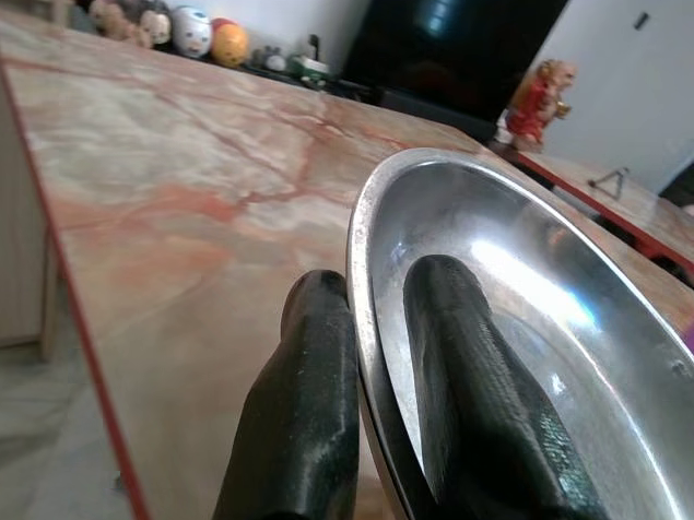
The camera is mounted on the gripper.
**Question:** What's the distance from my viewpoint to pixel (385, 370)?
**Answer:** 0.08 meters

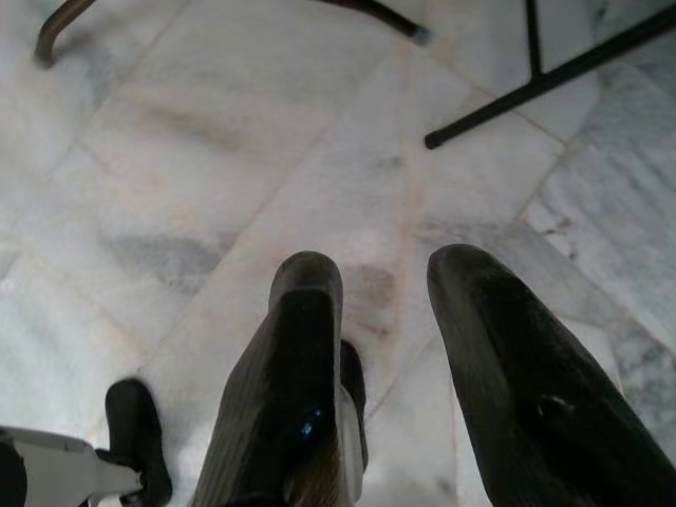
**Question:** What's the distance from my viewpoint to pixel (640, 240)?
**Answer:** 0.62 meters

